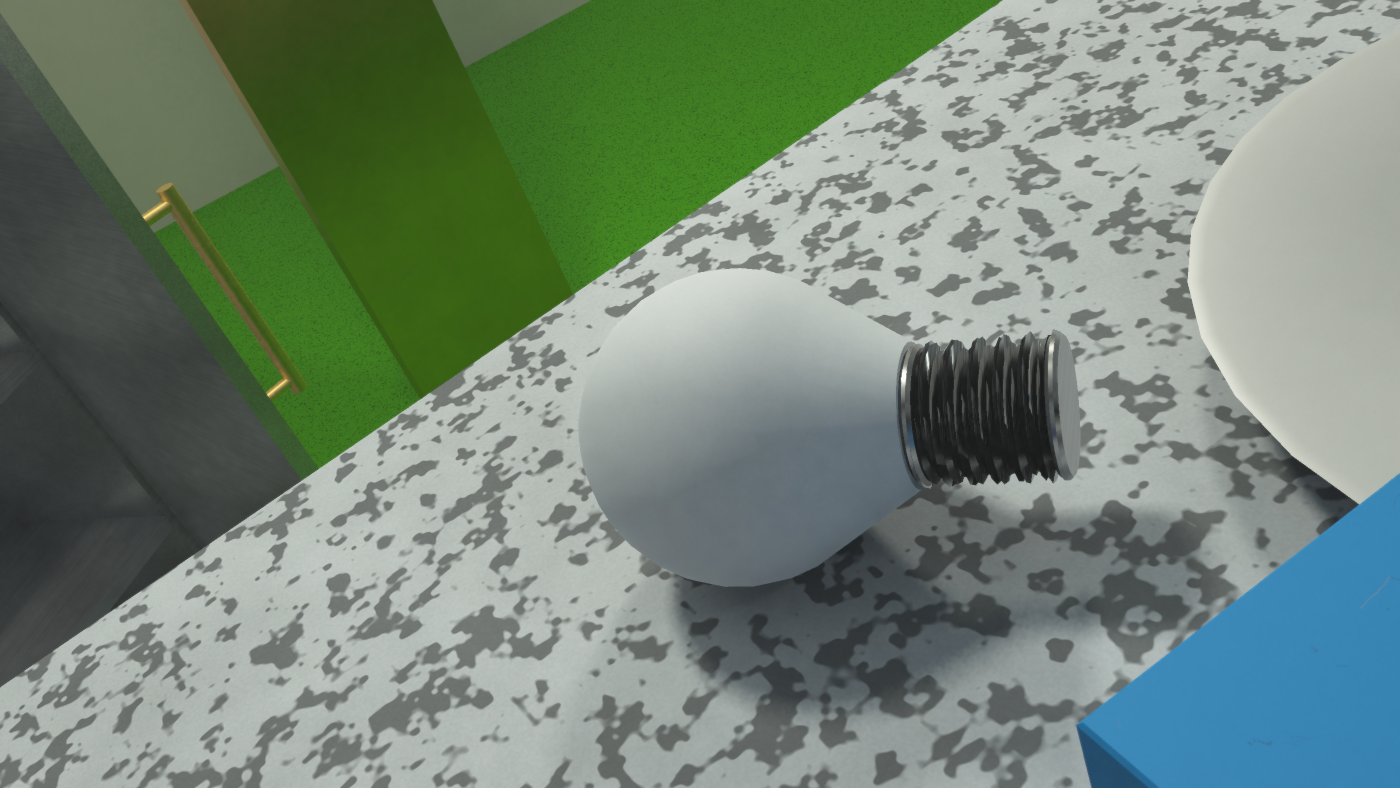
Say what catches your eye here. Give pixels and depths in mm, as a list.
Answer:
- bulb (800, 423): 205 mm

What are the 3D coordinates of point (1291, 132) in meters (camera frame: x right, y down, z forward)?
(0.127, -0.056, 0.269)

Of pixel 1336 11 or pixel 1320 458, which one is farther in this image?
pixel 1336 11

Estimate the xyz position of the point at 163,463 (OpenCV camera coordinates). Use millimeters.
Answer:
(-476, 62, 1112)

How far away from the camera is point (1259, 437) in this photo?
22.9 centimetres

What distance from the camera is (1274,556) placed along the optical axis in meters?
0.208

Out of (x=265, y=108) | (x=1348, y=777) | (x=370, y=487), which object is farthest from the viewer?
(x=265, y=108)

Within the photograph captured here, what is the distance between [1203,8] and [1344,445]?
20.1 cm

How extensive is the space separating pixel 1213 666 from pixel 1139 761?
1.3cm

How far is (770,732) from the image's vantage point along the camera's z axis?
214 millimetres

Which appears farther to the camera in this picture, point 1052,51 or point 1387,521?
point 1052,51

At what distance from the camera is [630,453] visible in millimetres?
211

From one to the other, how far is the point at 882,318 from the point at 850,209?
53mm

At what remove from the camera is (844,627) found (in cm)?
22.7

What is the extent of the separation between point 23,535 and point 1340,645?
141.2cm

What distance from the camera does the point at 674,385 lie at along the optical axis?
8.16 inches

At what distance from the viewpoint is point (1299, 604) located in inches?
5.07

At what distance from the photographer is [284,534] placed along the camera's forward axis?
0.308 meters
